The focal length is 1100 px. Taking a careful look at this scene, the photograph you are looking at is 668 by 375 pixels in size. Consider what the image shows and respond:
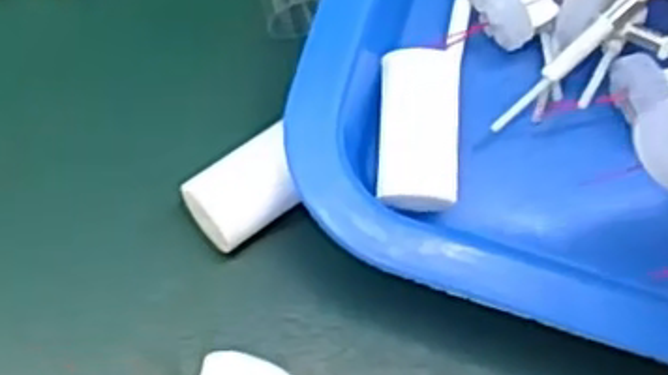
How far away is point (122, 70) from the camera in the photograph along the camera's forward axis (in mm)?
309

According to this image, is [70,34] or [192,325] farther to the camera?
[70,34]

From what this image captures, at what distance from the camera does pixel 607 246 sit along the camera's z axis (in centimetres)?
30.3

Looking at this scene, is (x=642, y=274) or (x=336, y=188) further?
(x=642, y=274)

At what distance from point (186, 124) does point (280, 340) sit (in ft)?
0.218

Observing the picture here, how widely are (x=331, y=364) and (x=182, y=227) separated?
0.173 ft

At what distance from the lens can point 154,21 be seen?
0.314 metres

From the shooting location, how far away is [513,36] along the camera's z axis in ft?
0.998

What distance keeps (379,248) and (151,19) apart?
101 mm

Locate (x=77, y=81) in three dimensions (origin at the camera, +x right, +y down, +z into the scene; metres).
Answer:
(-0.073, -0.030, 0.307)

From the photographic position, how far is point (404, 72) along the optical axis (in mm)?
297

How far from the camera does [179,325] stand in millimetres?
281

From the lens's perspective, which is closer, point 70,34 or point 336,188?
point 336,188

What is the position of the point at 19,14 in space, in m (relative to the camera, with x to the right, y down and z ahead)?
(-0.091, -0.050, 0.310)

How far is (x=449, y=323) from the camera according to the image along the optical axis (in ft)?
0.956

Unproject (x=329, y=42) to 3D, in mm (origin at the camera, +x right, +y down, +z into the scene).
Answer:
(-1, -37, 281)

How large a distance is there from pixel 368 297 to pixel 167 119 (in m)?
0.074

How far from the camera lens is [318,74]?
27.8 centimetres

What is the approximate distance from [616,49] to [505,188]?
47 millimetres

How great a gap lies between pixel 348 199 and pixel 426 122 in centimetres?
3.8

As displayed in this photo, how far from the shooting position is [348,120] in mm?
283
